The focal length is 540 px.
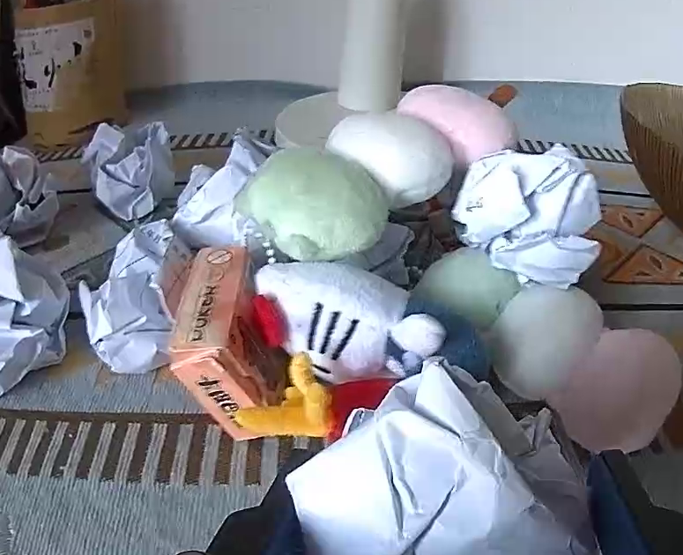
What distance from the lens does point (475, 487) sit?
8.6 centimetres

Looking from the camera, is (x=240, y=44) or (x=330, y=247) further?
(x=240, y=44)

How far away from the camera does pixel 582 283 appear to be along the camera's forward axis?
255 millimetres

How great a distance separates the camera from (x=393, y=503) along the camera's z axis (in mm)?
89

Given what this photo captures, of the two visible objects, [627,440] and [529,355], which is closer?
[627,440]

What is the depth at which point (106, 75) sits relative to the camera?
1.281 ft

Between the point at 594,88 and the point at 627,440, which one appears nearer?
the point at 627,440

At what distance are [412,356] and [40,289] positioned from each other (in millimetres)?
149

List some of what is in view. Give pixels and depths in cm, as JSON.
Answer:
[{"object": "crumpled white paper ball", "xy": [441, 515], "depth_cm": 8.8}, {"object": "plush toy", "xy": [338, 322], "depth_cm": 16.4}, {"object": "orange box", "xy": [212, 332], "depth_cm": 16.0}]

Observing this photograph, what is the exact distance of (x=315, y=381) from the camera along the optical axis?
0.16 meters

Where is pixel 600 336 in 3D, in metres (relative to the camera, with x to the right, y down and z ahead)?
(0.096, 0.021, 0.184)

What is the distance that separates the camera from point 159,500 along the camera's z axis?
0.16 metres

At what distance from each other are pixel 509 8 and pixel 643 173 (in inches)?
9.10

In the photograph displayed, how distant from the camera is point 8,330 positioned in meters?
0.18

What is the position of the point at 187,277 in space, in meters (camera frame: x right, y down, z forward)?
(-0.055, 0.000, 0.189)

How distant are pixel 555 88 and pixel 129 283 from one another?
1.386 feet

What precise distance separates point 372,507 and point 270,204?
113 millimetres

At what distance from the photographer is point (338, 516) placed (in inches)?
3.65
